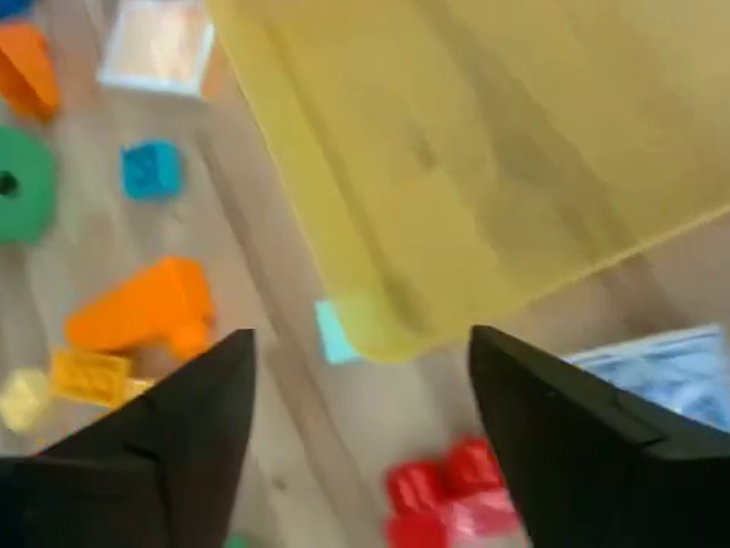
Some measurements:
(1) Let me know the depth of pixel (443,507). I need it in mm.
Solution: 247 mm
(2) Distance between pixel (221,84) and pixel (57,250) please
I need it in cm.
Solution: 18.2 cm
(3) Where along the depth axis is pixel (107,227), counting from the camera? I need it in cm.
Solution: 35.1 cm
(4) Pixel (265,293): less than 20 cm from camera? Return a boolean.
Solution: False
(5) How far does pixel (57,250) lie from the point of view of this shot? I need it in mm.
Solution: 366 mm
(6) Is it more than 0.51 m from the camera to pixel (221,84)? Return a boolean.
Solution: False
